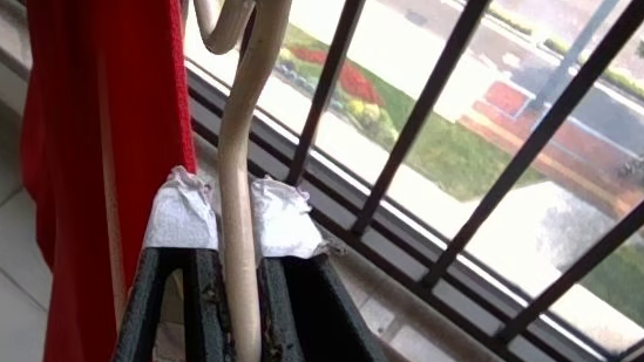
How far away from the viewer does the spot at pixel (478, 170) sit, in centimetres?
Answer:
101.7 centimetres
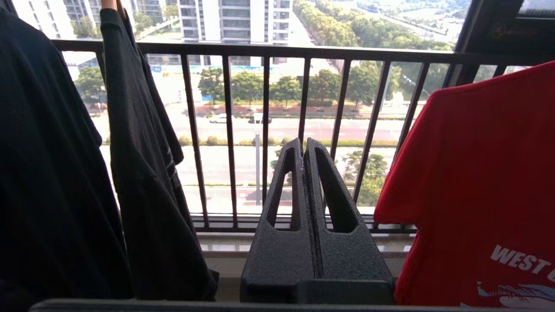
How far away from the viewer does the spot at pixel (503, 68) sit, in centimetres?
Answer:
95.5 centimetres
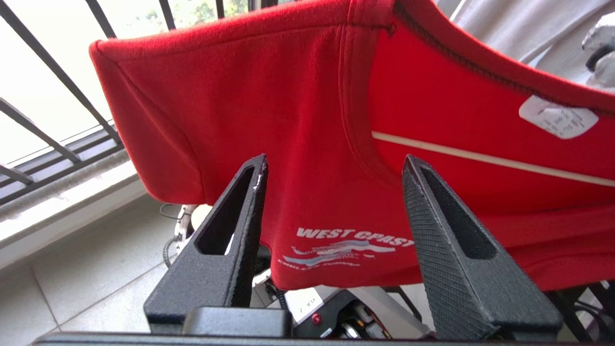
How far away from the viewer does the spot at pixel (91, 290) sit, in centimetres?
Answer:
112.1 centimetres
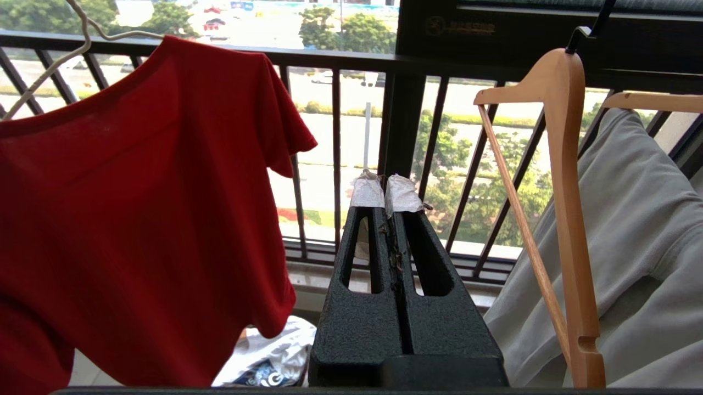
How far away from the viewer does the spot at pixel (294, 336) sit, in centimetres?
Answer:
75.4 centimetres
